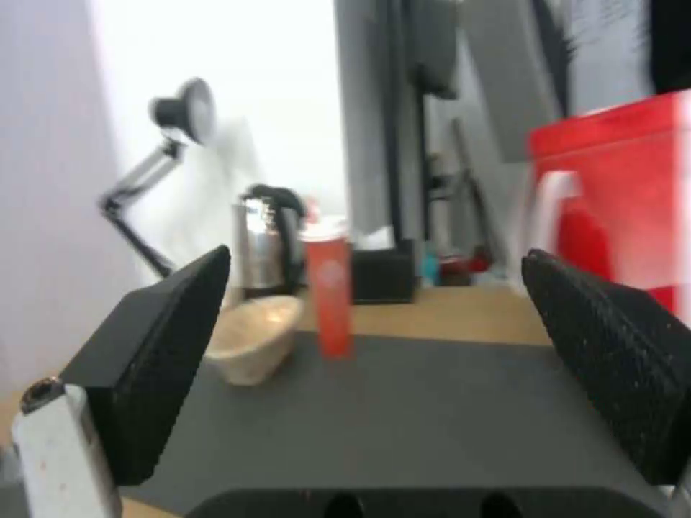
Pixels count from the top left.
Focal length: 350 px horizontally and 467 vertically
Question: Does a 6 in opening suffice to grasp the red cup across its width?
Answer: yes

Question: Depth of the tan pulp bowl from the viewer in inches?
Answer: 26.4 in

